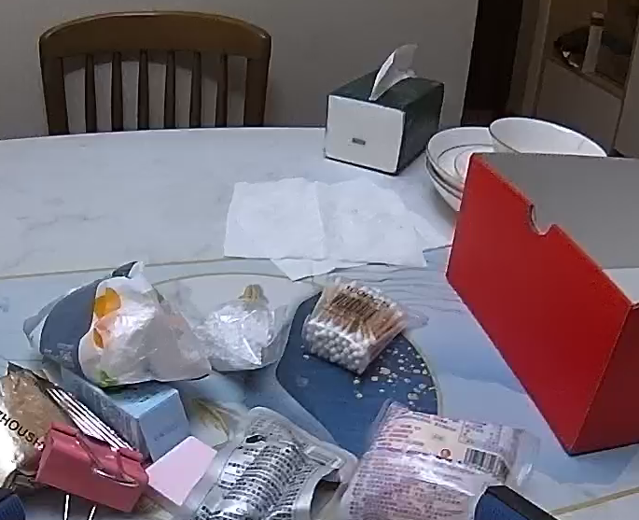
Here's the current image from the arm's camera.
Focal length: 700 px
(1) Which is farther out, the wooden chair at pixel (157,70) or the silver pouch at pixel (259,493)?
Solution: The wooden chair is further.
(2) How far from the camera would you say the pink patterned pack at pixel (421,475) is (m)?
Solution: I'd say 0.317 meters.
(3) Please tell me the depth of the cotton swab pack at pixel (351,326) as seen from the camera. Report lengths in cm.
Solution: Approximately 45.1 centimeters.
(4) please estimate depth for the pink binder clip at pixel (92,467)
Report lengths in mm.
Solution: It's about 307 millimeters away.
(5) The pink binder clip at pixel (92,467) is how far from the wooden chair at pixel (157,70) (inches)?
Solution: Estimated: 46.1 inches.
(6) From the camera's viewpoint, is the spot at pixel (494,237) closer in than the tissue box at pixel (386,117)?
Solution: Yes
